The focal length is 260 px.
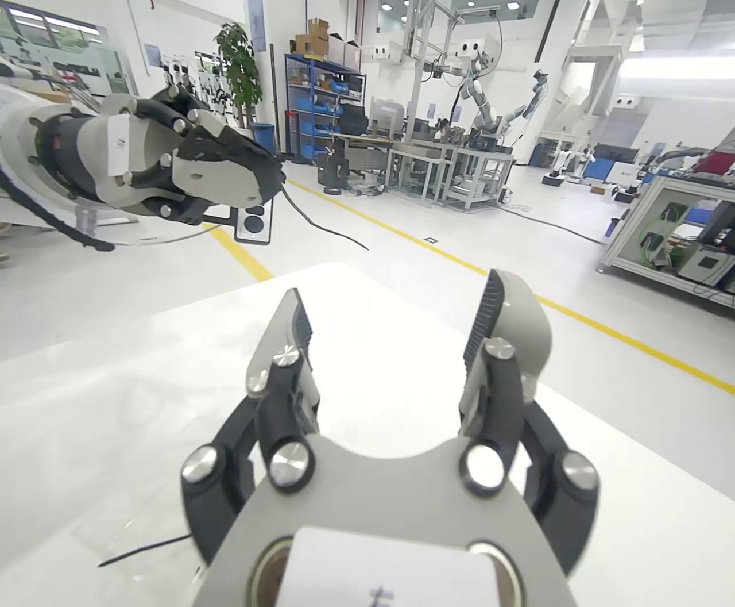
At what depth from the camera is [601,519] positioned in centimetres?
25.8

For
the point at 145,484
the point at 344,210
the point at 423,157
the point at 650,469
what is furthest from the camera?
the point at 423,157

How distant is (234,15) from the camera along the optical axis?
446.8cm

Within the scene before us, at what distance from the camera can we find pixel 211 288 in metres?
1.580

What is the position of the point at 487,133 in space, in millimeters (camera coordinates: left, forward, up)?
(-1361, 3563, 2106)

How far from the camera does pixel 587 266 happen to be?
2680 millimetres

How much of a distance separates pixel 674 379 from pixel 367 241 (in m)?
2.343

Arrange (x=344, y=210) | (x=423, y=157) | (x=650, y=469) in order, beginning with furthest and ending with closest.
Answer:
(x=423, y=157) → (x=344, y=210) → (x=650, y=469)

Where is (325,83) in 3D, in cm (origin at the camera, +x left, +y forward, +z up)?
(108.7, 433.6, 340.6)

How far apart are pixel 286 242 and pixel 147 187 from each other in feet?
7.300

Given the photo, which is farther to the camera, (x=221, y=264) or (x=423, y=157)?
(x=423, y=157)

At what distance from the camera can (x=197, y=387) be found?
1.044 ft

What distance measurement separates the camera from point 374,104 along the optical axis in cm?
388.7

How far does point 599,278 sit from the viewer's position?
247.7 centimetres

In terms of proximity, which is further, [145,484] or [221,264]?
[221,264]

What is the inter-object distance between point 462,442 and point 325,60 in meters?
5.445

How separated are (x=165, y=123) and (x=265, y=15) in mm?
5618

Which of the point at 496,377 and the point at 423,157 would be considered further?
the point at 423,157

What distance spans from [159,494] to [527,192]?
19.891 feet

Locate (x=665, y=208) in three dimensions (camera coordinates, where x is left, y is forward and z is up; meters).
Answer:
(-2.390, 2.220, 0.655)

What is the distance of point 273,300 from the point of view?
1.592 feet

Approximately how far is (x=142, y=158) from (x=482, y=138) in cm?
420.0

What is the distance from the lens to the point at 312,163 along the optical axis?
4.759 metres
